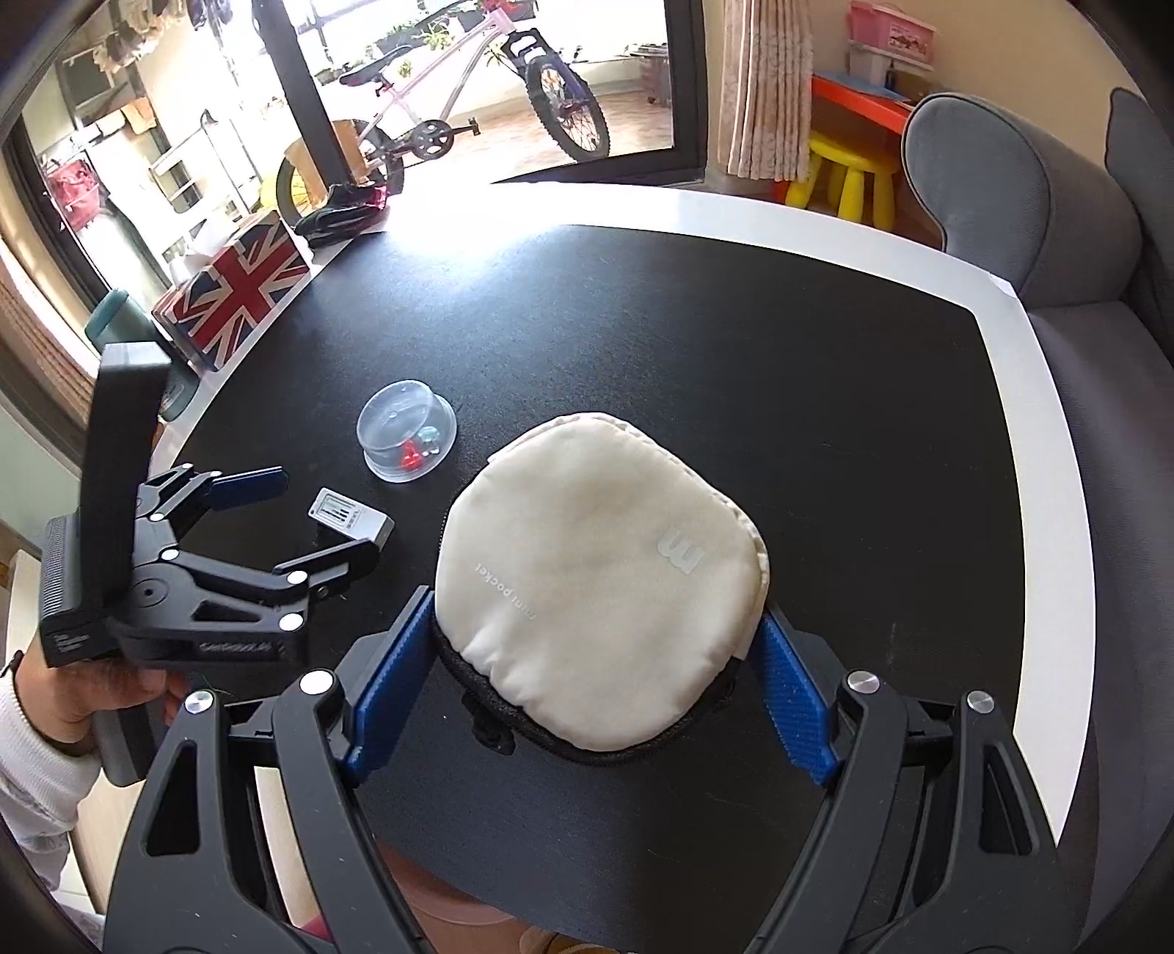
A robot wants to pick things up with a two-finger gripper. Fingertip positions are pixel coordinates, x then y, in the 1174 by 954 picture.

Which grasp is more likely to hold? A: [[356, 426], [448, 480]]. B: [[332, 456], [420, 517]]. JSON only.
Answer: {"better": "A", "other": "slips"}

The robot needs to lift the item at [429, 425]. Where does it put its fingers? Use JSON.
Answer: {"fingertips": [[361, 476], [462, 393]]}

